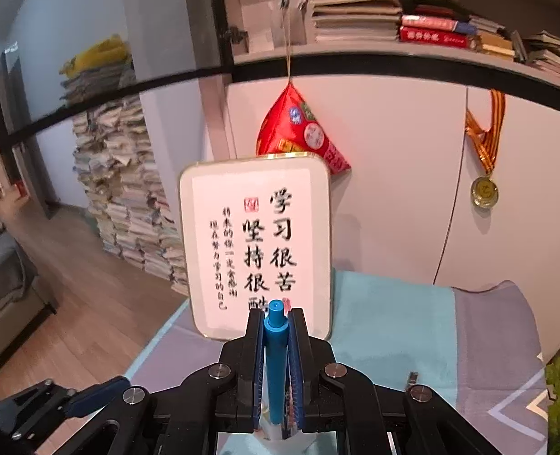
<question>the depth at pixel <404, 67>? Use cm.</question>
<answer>42.8 centimeters</answer>
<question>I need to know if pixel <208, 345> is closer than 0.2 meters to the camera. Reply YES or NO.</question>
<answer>NO</answer>
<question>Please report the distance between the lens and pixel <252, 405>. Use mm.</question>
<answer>66 millimeters</answer>
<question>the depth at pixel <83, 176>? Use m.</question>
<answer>1.223 meters</answer>
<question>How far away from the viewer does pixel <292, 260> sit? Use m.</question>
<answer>0.338 meters</answer>
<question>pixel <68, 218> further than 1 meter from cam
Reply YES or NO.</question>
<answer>YES</answer>
